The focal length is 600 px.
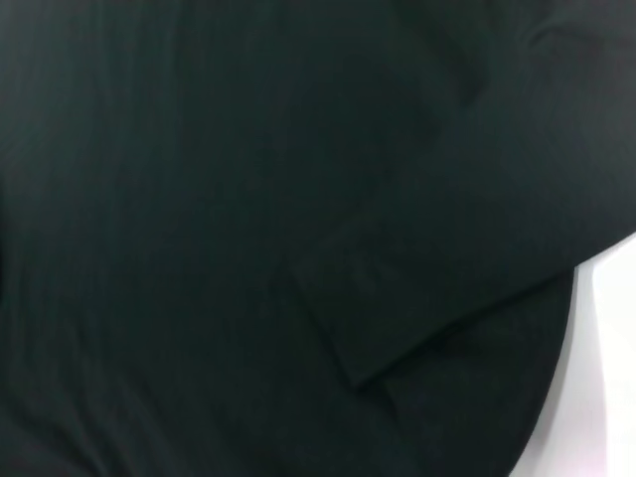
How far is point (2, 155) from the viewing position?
0.43 metres

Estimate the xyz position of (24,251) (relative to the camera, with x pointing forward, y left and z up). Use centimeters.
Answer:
(39.2, 19.4, -0.8)

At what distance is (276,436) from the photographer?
261 mm

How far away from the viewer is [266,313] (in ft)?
0.92

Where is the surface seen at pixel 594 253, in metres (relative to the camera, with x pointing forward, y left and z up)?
(0.216, -0.096, -0.005)

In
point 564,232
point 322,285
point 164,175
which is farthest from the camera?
point 164,175

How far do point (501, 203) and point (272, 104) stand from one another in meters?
0.13

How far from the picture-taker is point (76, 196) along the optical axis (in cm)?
37.6

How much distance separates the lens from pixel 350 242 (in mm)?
263

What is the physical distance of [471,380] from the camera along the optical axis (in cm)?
22.8

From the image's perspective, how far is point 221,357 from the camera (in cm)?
28.7

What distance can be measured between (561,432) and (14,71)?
0.44 m

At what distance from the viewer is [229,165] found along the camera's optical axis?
31.2 cm

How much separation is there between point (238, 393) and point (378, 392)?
7.0cm

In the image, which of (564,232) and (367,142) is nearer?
(564,232)

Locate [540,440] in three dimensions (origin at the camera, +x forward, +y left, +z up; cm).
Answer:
(21.5, -7.6, -7.1)

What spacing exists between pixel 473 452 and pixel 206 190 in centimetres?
18.3

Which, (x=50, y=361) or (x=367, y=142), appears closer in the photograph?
(x=367, y=142)

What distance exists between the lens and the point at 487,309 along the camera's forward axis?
0.755 feet

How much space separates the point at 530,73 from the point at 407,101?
5.1cm

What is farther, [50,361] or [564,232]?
[50,361]

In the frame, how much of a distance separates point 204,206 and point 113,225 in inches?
2.73

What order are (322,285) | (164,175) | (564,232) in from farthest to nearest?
(164,175), (322,285), (564,232)
